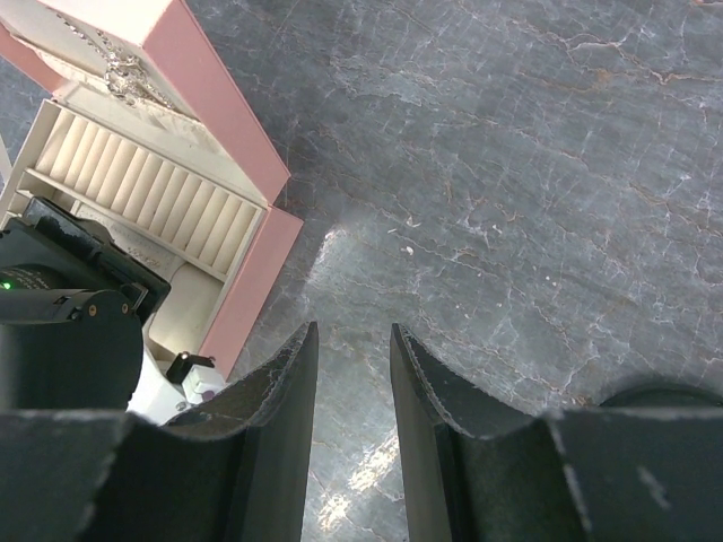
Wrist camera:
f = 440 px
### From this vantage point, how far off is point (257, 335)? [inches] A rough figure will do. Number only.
16

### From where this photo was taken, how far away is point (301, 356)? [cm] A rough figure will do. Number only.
11

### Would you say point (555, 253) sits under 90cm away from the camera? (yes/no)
yes

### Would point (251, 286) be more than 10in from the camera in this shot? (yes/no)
yes

